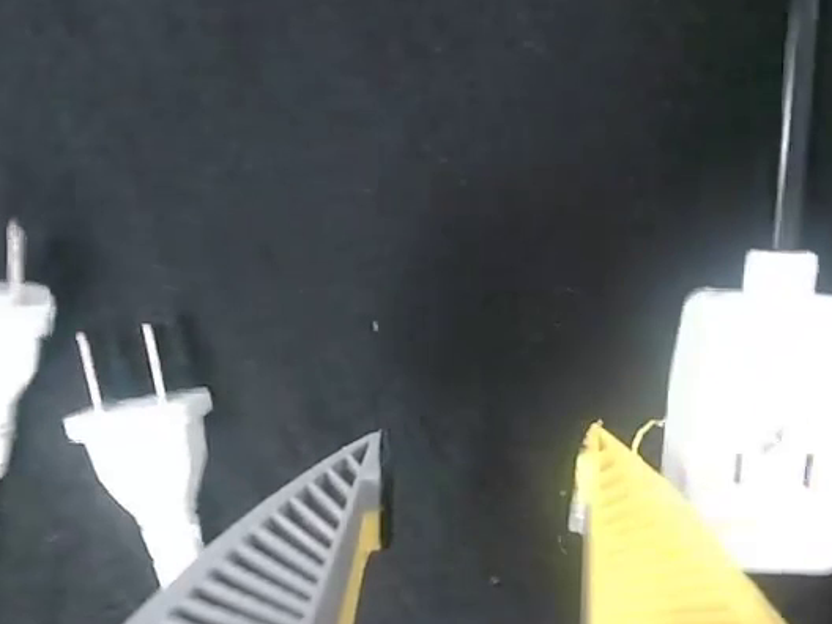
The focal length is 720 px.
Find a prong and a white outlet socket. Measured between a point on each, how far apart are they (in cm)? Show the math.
Prong: pixel (16, 257), depth: about 13.5 cm
White outlet socket: pixel (769, 429), depth: about 12.3 cm
Gap in the image plane: about 14.0 cm
Depth gap = 13.5 - 12.3 = 1.2 cm
Total distance = sqrt(gap in the image plane^2 + depth gap^2) = sqrt(14.0^2 + 1.2^2) = 14.1 cm
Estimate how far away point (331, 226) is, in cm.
14.0
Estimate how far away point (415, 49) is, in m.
0.136
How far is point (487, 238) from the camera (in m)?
0.139
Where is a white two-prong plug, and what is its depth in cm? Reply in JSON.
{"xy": [141, 442], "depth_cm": 13.5}
